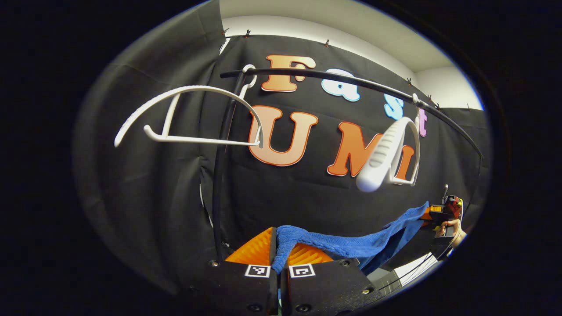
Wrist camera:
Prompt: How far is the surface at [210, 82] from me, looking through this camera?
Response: Around 60.0 centimeters.

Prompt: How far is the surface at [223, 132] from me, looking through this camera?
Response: Around 24.0 centimeters.

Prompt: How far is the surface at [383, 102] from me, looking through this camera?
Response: Around 60.5 centimeters.

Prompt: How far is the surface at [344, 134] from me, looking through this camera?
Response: Around 63.3 centimeters.

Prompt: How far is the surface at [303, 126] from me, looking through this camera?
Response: Around 63.3 centimeters.

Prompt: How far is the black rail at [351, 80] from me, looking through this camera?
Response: Around 18.1 centimeters.

